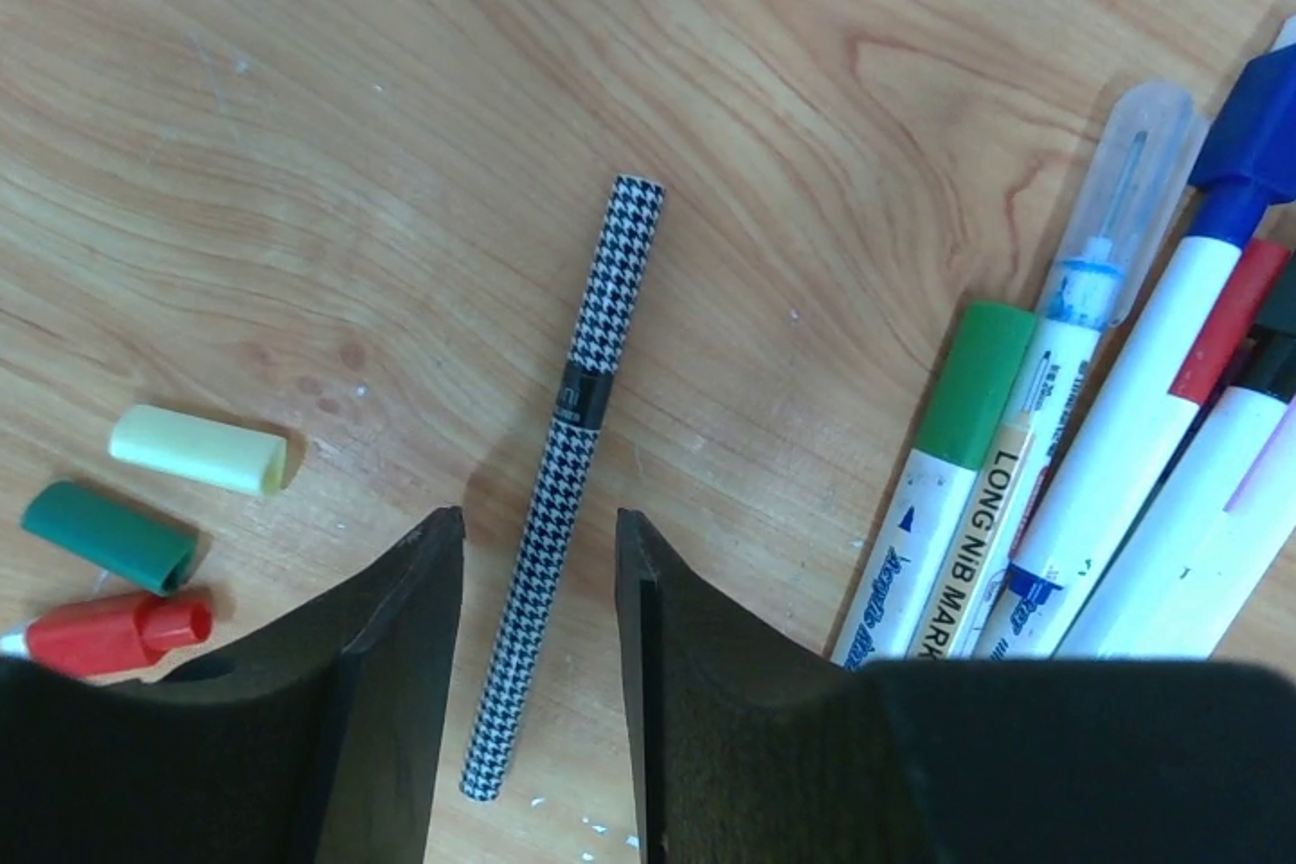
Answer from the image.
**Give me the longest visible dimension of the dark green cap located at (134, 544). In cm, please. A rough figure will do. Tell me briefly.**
The actual length of the dark green cap located at (134, 544) is close to 3 cm.

